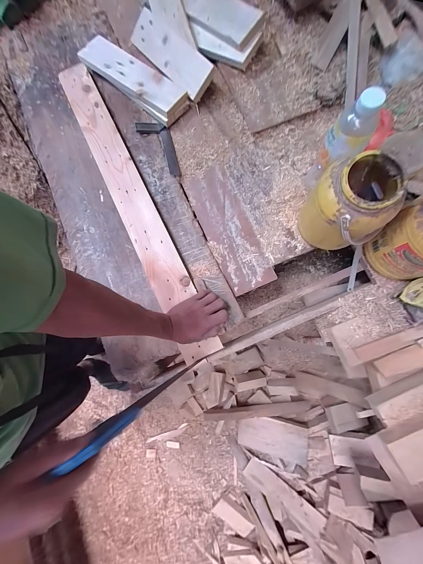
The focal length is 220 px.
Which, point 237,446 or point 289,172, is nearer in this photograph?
point 289,172

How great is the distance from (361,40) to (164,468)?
1.75 m

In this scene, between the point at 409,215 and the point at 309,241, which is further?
the point at 309,241

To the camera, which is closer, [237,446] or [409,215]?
[409,215]

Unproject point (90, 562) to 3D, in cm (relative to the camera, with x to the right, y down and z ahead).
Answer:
(-58.0, 134.2, 103.9)

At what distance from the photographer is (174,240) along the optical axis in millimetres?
588

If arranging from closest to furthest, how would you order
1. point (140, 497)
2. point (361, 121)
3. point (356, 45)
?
point (361, 121) → point (356, 45) → point (140, 497)

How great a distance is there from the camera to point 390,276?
519 mm

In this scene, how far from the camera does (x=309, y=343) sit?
0.95 meters

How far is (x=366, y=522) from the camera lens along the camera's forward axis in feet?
2.35

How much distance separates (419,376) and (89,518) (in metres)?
1.57

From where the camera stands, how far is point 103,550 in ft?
3.43

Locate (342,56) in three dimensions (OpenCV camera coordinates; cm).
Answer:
(35.1, -60.4, 58.1)

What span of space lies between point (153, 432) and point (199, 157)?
125.2cm

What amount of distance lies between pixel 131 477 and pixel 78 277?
129.0cm

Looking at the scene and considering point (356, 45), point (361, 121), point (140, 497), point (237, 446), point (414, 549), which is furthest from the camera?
point (140, 497)

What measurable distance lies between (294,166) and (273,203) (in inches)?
5.03

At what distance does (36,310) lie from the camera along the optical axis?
10.09 inches

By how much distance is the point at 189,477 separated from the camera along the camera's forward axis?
39.96 inches

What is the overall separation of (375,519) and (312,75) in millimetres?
1403

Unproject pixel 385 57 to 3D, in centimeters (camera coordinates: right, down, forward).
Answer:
(45.0, -58.2, 56.1)

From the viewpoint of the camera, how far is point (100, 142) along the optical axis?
60.4 cm

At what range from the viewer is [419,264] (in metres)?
0.43
